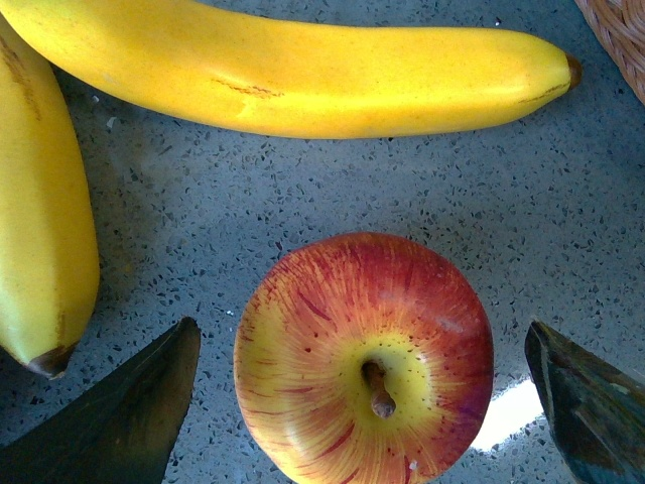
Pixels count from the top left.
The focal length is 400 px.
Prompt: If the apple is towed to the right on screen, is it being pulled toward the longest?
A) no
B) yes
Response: A

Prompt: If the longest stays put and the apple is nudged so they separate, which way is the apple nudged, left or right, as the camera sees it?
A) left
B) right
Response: B

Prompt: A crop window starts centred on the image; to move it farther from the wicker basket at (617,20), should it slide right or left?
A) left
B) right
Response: A

